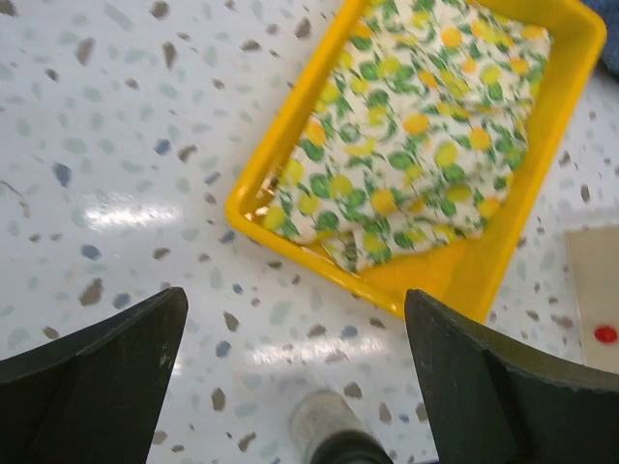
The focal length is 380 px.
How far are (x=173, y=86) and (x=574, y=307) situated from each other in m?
0.490

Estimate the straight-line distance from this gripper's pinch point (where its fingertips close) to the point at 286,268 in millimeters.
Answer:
217

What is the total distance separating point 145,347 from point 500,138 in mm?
344

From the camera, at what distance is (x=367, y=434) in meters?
0.277

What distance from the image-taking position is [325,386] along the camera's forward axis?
1.192 ft

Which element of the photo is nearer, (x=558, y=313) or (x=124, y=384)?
(x=124, y=384)

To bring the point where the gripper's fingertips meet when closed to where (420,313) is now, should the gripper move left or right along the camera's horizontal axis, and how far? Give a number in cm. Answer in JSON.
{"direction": "right", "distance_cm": 4.4}

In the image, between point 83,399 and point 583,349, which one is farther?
point 583,349

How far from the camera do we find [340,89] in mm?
359

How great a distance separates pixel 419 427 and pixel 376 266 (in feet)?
0.556

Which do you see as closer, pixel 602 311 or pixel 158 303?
pixel 158 303

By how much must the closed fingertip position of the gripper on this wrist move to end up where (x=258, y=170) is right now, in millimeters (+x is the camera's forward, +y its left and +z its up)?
(156, 38, 76)

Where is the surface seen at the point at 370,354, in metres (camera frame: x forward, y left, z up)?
(0.374, -0.055, -0.118)

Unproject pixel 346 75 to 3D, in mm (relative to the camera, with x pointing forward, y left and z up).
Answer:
(363, -30, 154)

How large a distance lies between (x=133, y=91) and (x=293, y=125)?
158 mm

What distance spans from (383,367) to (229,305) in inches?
6.45

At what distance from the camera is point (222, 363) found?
0.346 m

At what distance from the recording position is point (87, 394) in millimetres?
82

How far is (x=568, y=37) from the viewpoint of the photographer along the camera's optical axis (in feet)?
1.315

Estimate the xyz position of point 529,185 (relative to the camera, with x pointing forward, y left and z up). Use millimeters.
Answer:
(354, -202, 47)

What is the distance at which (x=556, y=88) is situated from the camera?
386 millimetres

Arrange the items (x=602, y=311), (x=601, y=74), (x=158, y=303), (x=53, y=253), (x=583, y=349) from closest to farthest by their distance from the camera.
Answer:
(x=158, y=303) < (x=53, y=253) < (x=602, y=311) < (x=583, y=349) < (x=601, y=74)

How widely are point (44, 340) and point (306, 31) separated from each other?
0.380m

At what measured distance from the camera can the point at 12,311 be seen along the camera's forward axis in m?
0.316

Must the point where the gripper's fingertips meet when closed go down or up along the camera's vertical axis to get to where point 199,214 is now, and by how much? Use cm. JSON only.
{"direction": "up", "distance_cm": 4.4}

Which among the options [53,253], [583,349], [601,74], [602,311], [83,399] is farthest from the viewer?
[601,74]

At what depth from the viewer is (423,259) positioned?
38.9 centimetres
